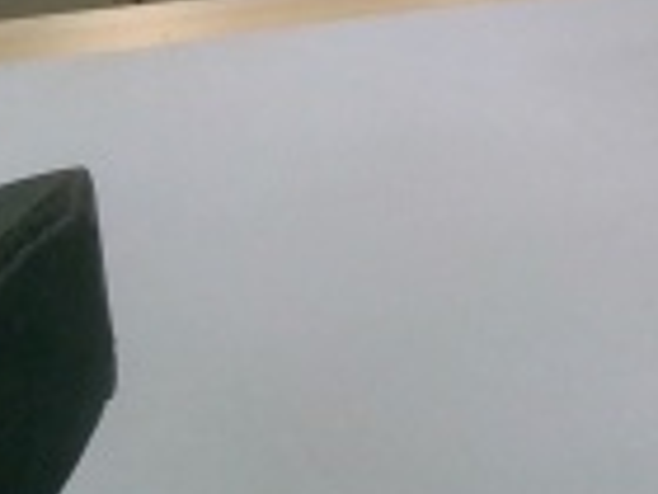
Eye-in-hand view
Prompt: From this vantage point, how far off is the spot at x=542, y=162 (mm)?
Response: It's 342 millimeters away.

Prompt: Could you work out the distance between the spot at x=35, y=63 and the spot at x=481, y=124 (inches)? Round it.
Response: I get 7 inches.

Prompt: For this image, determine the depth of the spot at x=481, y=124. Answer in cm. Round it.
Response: I'd say 37 centimeters.

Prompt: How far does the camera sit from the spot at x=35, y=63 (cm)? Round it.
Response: It's about 40 centimeters away.

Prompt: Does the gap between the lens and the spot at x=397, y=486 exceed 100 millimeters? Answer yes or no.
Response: yes

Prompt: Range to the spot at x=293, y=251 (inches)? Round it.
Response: About 12 inches.

